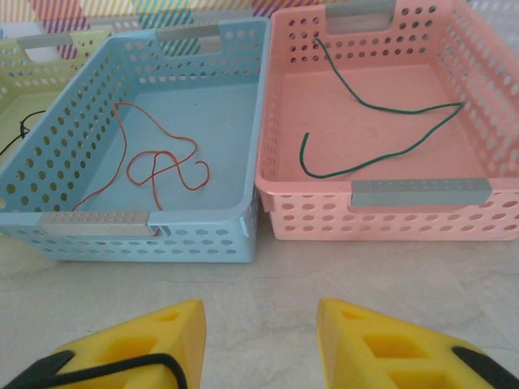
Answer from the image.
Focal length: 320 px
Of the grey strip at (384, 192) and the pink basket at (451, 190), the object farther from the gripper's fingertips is the pink basket.
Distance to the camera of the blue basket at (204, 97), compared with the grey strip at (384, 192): farther.
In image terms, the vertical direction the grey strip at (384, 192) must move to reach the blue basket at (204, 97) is up.
